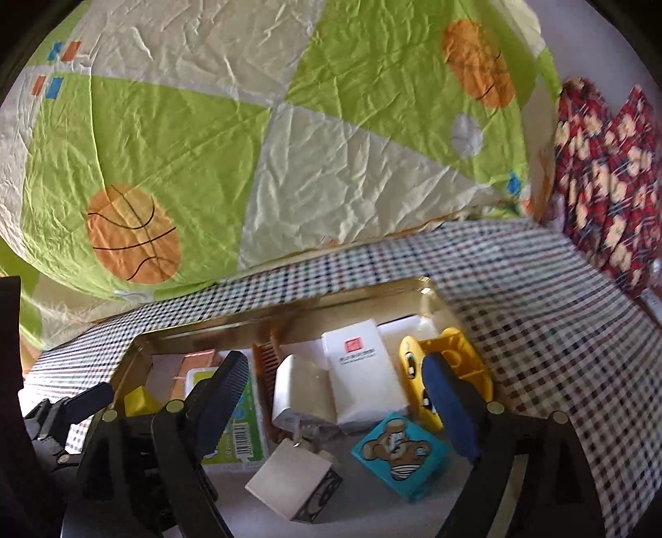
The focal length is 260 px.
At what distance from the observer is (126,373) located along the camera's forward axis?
6.72 inches

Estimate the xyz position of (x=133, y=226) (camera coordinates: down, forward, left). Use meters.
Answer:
(-0.076, 0.249, 0.262)

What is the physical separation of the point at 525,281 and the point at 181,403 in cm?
31.1

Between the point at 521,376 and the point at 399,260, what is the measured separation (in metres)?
0.193

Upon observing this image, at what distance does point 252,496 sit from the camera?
11.0cm

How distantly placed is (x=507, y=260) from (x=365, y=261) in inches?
7.00

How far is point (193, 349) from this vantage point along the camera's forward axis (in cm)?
21.2

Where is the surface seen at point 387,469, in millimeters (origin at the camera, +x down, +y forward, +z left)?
(84, 92, -25)

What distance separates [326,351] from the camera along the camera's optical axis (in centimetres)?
17.2

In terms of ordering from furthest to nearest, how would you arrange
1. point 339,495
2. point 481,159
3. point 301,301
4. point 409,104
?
point 481,159
point 409,104
point 301,301
point 339,495

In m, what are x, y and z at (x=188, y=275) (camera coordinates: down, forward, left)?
(-0.014, 0.307, 0.199)

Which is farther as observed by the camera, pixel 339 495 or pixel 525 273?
pixel 525 273

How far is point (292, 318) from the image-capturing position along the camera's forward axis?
201 mm

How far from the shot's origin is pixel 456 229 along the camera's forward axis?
0.325 m

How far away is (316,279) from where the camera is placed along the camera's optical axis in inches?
12.08

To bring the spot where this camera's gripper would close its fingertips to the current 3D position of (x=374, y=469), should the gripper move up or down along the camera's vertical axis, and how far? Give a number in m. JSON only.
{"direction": "down", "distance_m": 0.048}

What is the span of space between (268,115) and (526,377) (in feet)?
1.145

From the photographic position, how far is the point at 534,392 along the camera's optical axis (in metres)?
0.128

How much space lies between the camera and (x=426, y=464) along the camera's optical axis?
88 mm

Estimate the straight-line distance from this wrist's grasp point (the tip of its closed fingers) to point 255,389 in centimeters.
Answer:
6.7

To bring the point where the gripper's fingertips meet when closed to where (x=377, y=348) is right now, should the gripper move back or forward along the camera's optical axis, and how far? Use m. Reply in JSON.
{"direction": "forward", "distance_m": 0.034}

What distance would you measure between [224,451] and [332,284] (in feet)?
0.694

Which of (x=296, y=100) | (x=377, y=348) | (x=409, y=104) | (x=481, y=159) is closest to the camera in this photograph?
(x=377, y=348)

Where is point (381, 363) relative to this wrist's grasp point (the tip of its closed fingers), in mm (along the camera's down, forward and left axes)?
(13, 24, -29)

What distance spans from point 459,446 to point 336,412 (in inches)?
3.16

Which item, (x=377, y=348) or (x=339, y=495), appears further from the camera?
(x=377, y=348)

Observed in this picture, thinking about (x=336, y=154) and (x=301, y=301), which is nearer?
(x=301, y=301)
